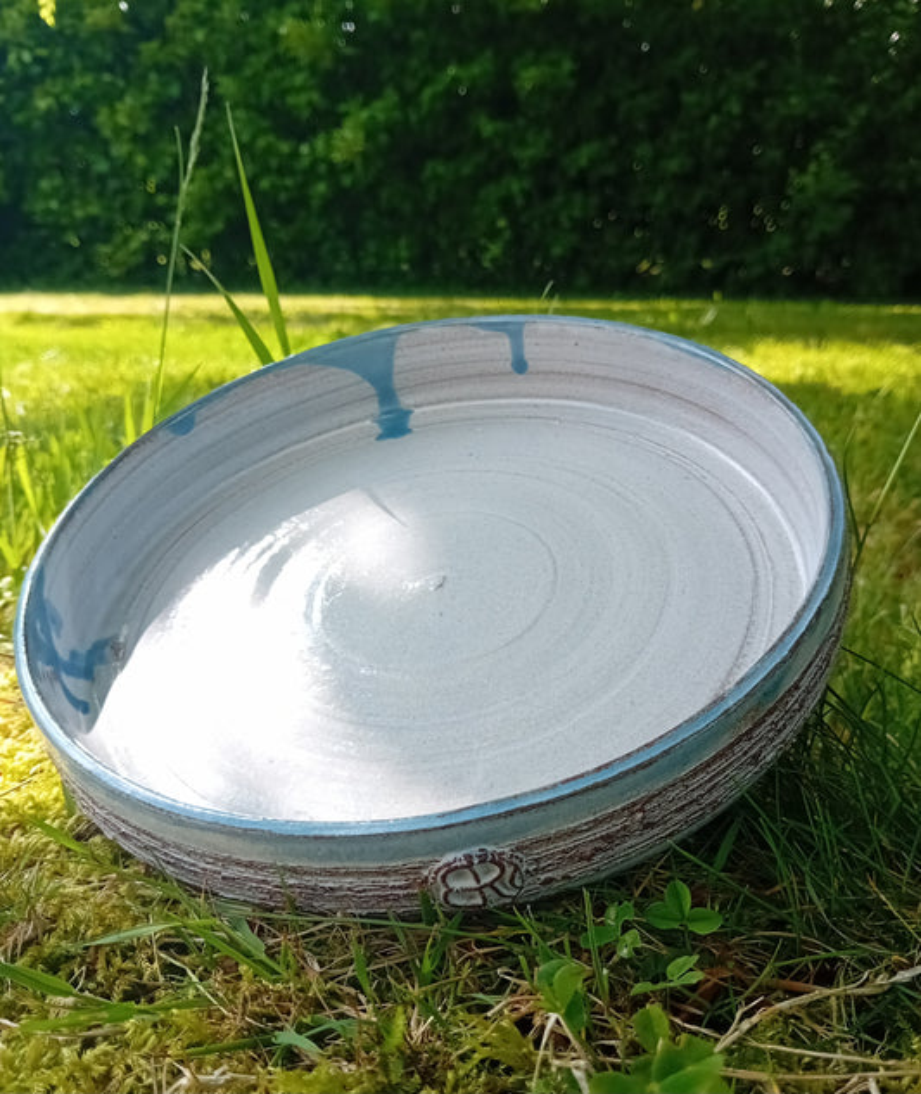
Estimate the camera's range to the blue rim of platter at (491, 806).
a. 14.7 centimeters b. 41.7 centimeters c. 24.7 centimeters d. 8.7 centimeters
b.
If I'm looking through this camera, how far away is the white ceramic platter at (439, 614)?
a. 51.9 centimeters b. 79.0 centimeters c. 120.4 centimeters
a.
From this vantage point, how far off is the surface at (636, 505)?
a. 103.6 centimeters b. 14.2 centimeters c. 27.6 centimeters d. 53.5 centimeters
d.
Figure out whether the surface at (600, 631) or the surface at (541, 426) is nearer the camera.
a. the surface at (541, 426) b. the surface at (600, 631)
b.
